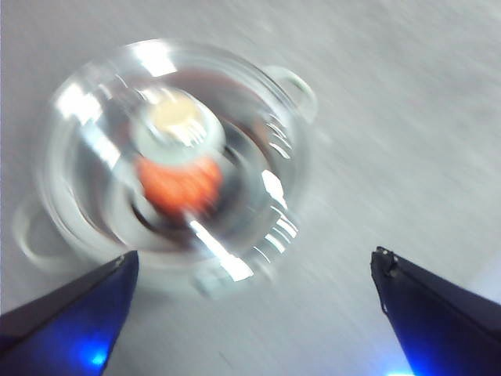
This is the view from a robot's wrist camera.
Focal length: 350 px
Someone told to hand over the right one of the pumpkin at (178,184) and the lid at (258,156), as seen in this photo, gives the pumpkin at (178,184). Was that wrong?
a: yes
b: no
a
In the camera's view, shifting the gripper which way, left or right, would widen the sideways gap to the pumpkin at (178,184)?
a: left
b: right
b
